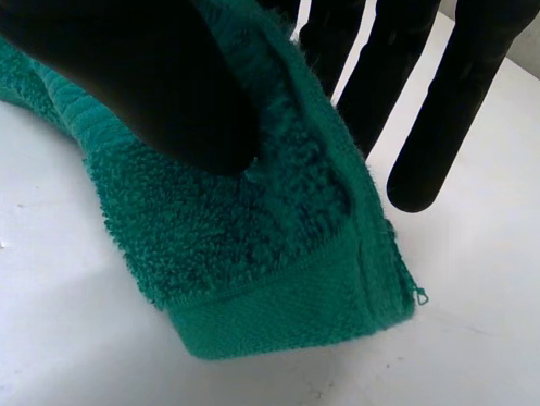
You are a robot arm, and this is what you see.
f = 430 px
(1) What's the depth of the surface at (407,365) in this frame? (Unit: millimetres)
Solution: 162 mm.
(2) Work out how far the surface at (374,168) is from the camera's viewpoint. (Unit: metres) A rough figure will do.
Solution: 0.25 m.
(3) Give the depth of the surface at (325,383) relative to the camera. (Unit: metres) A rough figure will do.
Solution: 0.15 m.
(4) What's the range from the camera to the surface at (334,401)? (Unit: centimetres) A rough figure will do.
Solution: 14 cm.
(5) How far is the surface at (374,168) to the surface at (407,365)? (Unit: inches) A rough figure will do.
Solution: 5 in.
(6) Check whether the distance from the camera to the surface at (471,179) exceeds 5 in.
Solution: Yes.
